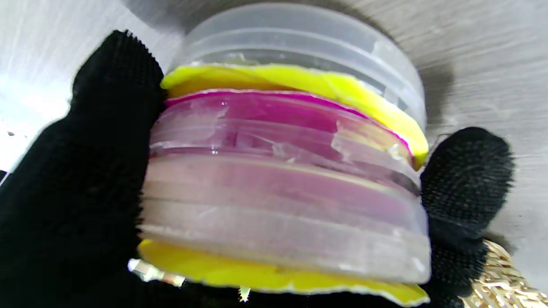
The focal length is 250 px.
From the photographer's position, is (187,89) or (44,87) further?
(44,87)

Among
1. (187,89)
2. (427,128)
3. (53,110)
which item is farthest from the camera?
(53,110)

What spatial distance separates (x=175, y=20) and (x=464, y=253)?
11.1 centimetres

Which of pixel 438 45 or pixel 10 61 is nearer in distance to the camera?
pixel 438 45

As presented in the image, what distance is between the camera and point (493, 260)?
0.529ft

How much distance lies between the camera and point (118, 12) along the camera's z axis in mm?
80

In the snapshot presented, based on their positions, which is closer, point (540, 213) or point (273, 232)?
point (273, 232)

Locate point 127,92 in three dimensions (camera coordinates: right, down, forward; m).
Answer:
(-0.038, -0.016, 0.065)

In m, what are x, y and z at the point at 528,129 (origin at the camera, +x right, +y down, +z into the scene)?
(0.082, -0.008, 0.081)

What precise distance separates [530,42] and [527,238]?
171mm

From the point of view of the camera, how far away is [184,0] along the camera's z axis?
0.231ft

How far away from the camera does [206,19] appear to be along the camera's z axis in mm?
73

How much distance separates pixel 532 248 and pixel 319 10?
23.3 centimetres

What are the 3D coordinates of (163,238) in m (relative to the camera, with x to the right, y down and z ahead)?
(-0.026, 0.020, 0.059)

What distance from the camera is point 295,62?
0.061 metres

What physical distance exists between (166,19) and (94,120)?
4.1 centimetres

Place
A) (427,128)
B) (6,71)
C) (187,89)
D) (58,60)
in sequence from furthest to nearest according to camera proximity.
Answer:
(6,71), (58,60), (427,128), (187,89)

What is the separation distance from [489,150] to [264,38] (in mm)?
66

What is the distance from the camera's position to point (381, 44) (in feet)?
0.207

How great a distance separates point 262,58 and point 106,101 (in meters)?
0.040

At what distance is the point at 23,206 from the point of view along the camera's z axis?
0.047m

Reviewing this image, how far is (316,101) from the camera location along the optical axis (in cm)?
6.2

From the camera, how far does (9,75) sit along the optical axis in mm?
143
